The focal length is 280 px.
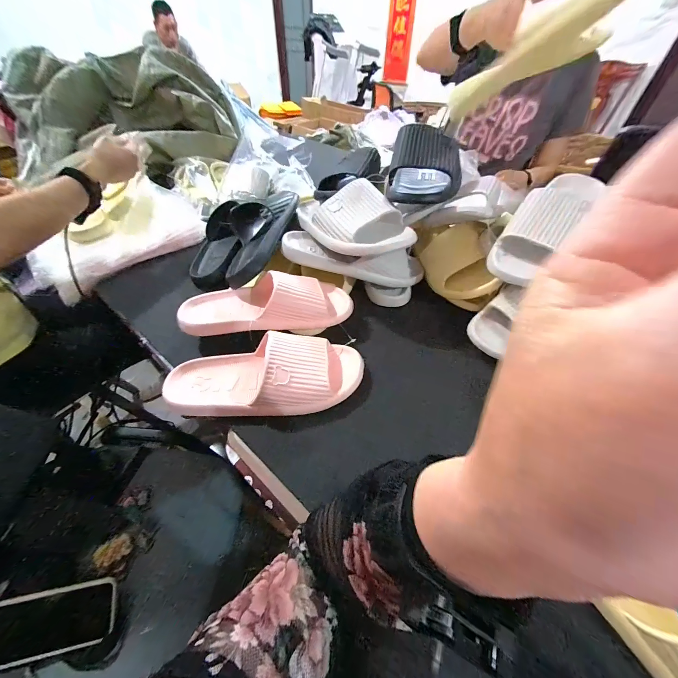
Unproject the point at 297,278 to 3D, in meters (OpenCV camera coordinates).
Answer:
(-0.063, -0.093, 0.433)

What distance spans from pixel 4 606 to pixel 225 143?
3.674 feet

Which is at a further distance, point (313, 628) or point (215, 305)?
point (215, 305)

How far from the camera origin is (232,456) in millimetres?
358

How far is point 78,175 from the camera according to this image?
1.530 ft

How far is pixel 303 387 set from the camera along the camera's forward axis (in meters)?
0.350

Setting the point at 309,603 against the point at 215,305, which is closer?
the point at 309,603

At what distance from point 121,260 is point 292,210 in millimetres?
368

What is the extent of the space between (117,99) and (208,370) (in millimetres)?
951

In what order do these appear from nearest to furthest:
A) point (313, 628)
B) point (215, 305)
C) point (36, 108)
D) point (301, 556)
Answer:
point (313, 628), point (301, 556), point (215, 305), point (36, 108)

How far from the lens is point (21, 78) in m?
0.762

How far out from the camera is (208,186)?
0.805m

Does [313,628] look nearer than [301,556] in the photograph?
Yes

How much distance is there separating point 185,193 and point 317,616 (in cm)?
88.2

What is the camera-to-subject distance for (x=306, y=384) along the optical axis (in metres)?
0.353

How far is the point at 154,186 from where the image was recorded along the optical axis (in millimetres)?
725

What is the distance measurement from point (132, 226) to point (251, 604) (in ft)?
2.304

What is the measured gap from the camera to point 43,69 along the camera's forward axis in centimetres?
78.9

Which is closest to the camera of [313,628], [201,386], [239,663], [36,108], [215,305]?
[239,663]

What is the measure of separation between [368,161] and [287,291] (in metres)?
0.329

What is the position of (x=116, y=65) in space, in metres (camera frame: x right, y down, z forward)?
(-0.629, -0.774, 0.806)

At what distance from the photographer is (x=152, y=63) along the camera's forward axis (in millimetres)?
784

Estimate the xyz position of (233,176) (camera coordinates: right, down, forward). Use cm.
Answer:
(-28.4, -43.9, 76.8)
